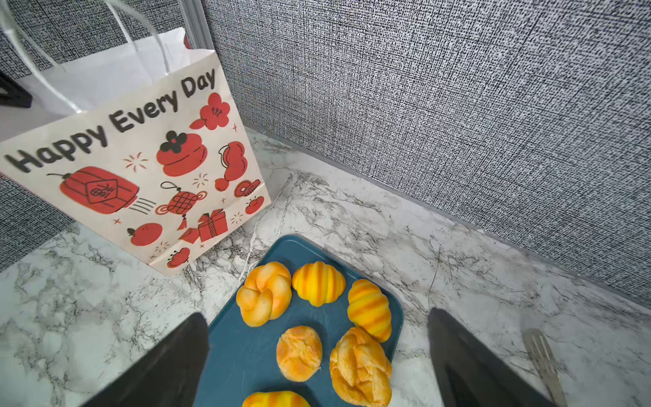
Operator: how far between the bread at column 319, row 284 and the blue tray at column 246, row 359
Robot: 154 millimetres
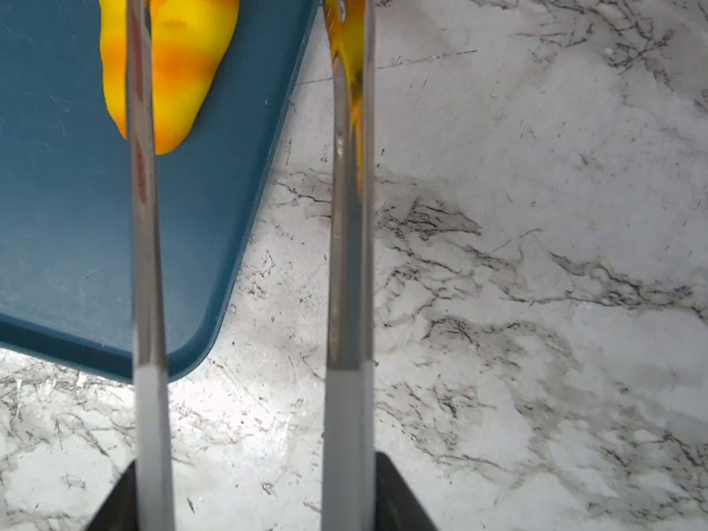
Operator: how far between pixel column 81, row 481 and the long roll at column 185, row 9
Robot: 220 millimetres
